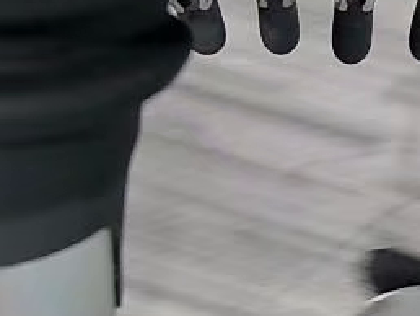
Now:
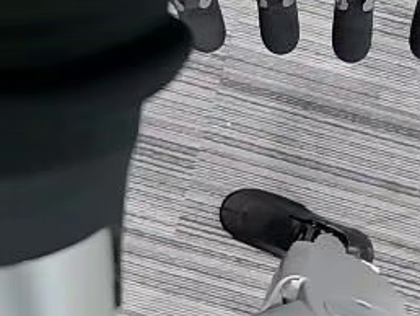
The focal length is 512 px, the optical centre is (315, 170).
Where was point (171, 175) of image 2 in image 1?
hidden
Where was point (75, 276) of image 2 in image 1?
on the gripper
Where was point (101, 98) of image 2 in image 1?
on the gripper
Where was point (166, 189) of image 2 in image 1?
hidden
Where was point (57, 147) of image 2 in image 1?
on the gripper
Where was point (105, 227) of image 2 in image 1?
on the gripper
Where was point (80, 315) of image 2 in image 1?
on the gripper
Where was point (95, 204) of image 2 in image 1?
on the gripper
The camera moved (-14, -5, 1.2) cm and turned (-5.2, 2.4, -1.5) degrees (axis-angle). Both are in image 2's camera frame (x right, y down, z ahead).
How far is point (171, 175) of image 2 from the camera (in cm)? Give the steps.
In image 1: hidden, so can't triangulate
Depth by eye ≈ 62.7 cm
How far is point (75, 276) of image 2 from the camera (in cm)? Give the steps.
In image 1: it moves with the camera, so can't triangulate
Depth by eye ≈ 7.3 cm
